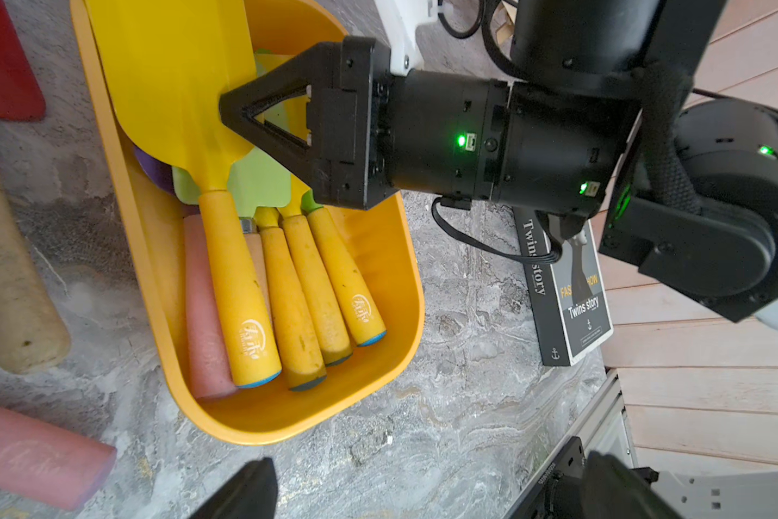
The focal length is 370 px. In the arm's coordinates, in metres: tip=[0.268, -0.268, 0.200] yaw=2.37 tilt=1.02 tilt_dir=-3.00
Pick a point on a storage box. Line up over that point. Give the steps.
Storage box: pixel (267, 426)
Spot straight below the gripper: (253, 426)
Offset right in the image ≈ 0.009 m
Offset up in the image ≈ -0.001 m
Image right, in the arm's axes = (cos(yaw), sin(yaw)) = (cos(2.37), sin(2.37)) = (-0.717, 0.697)
Image up, in the arm's axes = (-sin(yaw), cos(yaw)) = (-0.697, -0.717)
Move = offset right × image right + offset up × image up = 0.009 × (-0.717, 0.697) + (-0.001) × (-0.697, -0.717) = (-0.006, 0.007) m
New position = tip + move = (0.268, -0.268) + (-0.006, 0.007) = (0.262, -0.261) m
Length of the move = √((-0.006)² + 0.007²) = 0.009 m
Already lined up (within 0.02 m)? 0.009 < 0.02, so yes
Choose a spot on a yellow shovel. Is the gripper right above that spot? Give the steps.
Yellow shovel: pixel (167, 42)
Spot straight below the gripper: (253, 426)
Offset right in the image ≈ -0.063 m
Offset up in the image ≈ 0.164 m
Image right, in the arm's axes = (cos(yaw), sin(yaw)) = (cos(2.37), sin(2.37)) = (-0.717, 0.697)
Image up, in the arm's axes = (-sin(yaw), cos(yaw)) = (-0.697, -0.717)
Move = offset right × image right + offset up × image up = -0.063 × (-0.717, 0.697) + 0.164 × (-0.697, -0.717) = (-0.069, -0.161) m
New position = tip + move = (0.268, -0.268) + (-0.069, -0.161) = (0.199, -0.429) m
Length of the move = √((-0.069)² + (-0.161)²) = 0.175 m
Lined up (within 0.02 m)? 0.175 ≥ 0.02, so no
